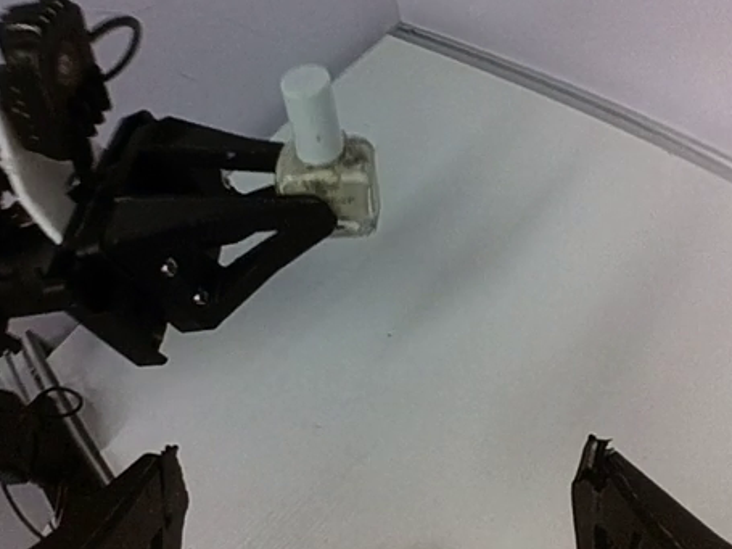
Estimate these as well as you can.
Compared with the jaws, the round white cap @ (x=308, y=94) is off to the left.
Your fingertips get to the bottle @ (x=325, y=163) if you move the hand 2.0 cm to the left, 1.8 cm up and 10.9 cm forward.
Along the tool axis, the round white cap @ (x=308, y=94) sits beyond the tool tip by 10.1 cm.
For pointing at the round white cap @ (x=308, y=94), the required shift in the wrist image is up.
